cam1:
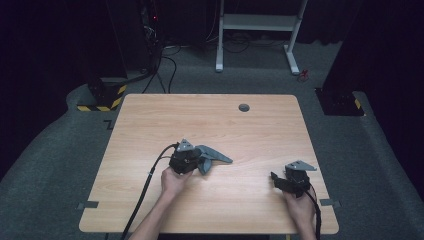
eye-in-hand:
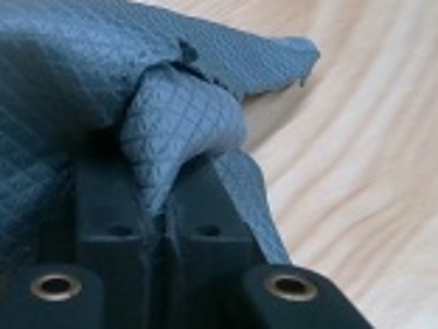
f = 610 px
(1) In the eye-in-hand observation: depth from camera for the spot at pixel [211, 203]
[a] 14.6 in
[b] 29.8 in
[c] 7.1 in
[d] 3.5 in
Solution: [d]
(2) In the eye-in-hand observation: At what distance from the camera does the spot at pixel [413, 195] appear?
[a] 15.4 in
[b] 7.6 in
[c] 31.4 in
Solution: [b]
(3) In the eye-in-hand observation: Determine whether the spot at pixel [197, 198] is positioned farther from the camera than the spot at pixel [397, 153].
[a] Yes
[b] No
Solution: [b]
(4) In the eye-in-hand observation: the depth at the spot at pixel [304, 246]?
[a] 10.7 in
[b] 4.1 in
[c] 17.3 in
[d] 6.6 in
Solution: [d]
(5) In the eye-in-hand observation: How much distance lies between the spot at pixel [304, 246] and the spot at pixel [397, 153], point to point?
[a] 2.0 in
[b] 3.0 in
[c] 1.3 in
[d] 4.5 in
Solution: [a]
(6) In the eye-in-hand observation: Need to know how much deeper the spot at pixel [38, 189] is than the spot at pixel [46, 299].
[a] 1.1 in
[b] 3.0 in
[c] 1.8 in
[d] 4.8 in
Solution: [a]
